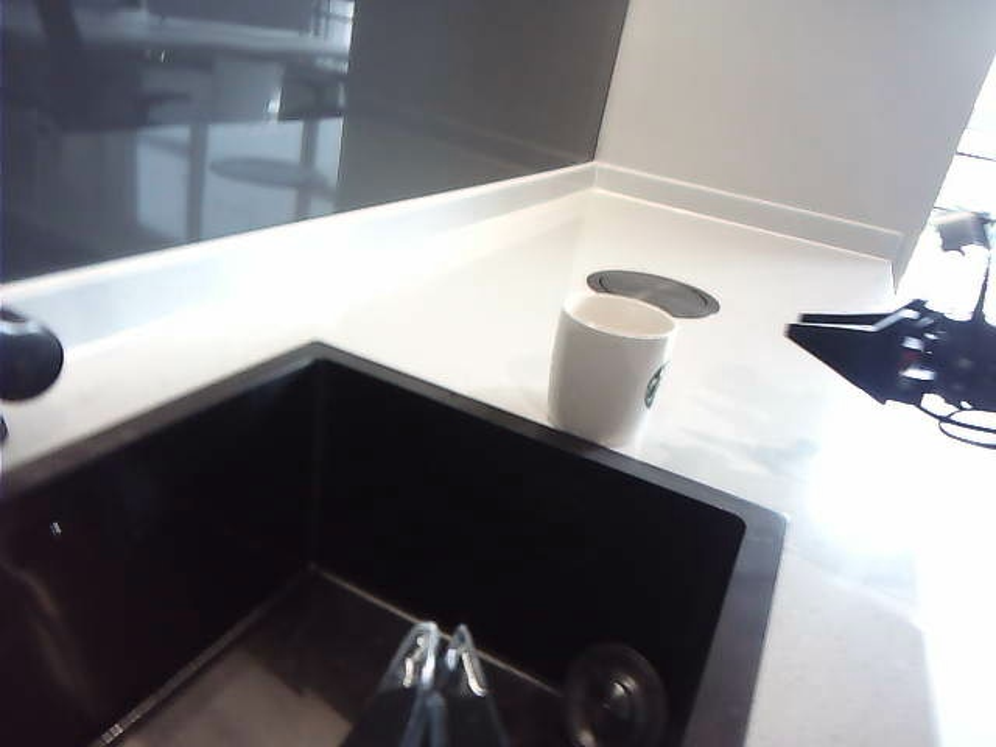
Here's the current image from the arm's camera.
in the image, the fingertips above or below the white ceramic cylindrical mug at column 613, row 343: below
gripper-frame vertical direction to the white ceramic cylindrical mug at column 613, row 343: down
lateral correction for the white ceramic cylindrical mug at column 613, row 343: right
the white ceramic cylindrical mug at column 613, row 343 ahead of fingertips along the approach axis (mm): 378
